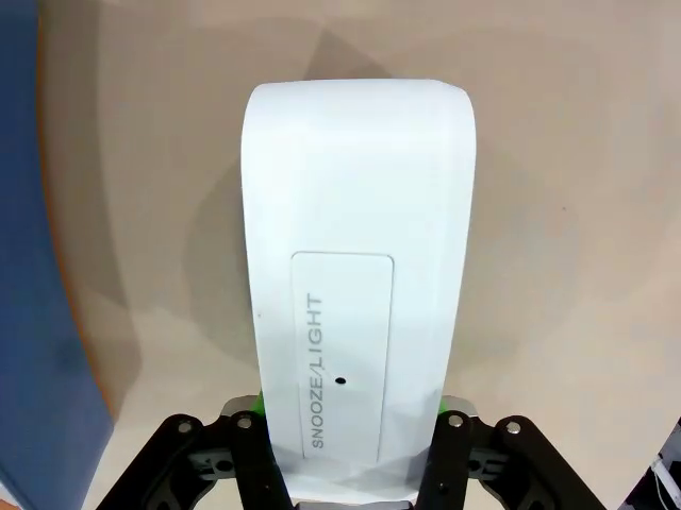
the clock at (x=356, y=308) distance from lens: 82 mm
point (x=436, y=442) range from camera: 94 mm
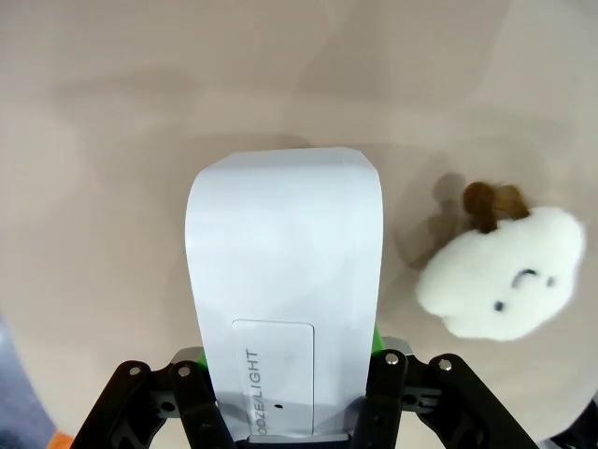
the plush at (x=501, y=270) distance from lens: 137 mm
point (x=405, y=423) range from camera: 231 mm
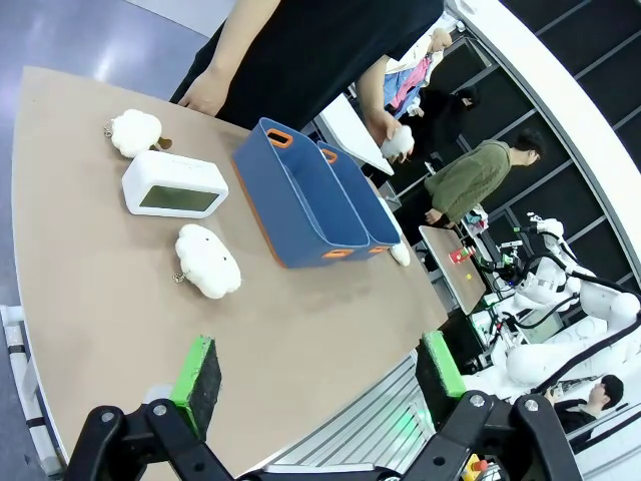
the clock at (x=173, y=186) distance from lens: 408 mm
point (x=507, y=377) range from camera: 896 mm
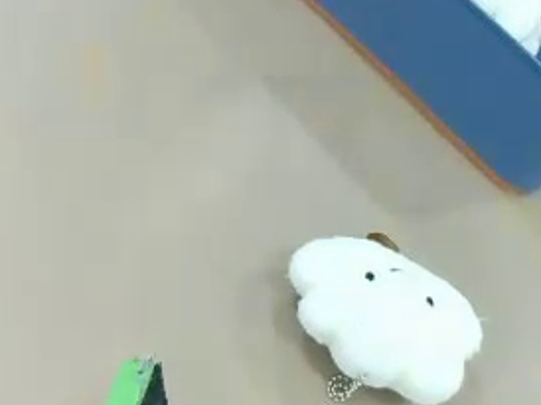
the plush toy at (x=387, y=319) distance from lens: 324 mm
point (x=253, y=190) range from camera: 403 mm
